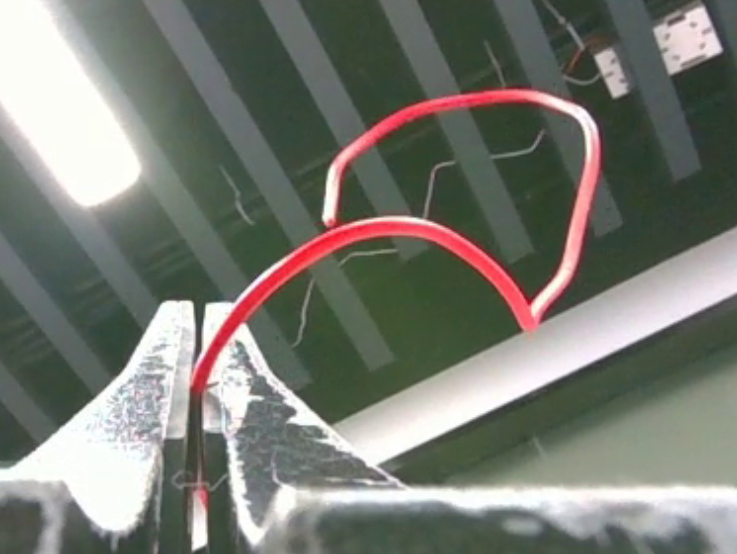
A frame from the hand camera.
Please estimate how far point [633, 210] lies from point [196, 471]. I need it in meters. Leave out the unit.

1.47

Between point [188, 254] and point [196, 471], which is further from where the shot was taken?

point [188, 254]

Depth reading at point [635, 475] in meters? Leave out the unit.

1.28

